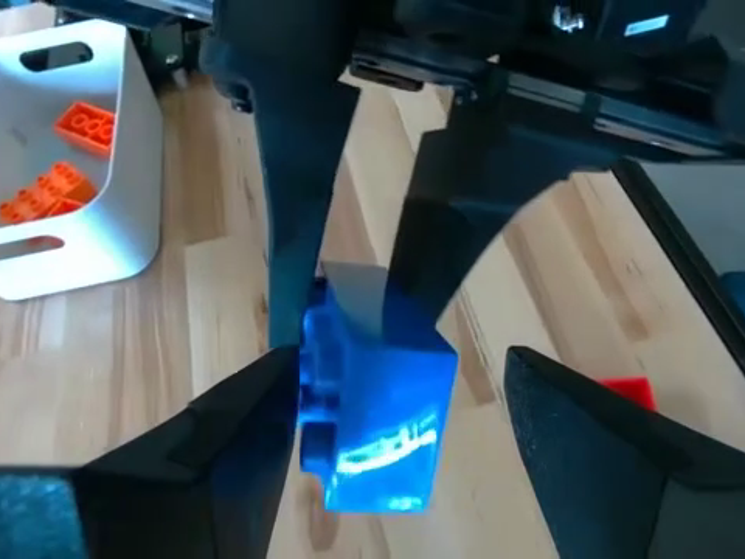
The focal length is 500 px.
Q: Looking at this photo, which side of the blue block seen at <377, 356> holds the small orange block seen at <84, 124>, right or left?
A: left
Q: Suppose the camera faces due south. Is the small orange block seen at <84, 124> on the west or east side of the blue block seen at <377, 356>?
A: east
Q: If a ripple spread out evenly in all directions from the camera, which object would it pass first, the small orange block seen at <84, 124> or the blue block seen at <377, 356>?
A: the blue block
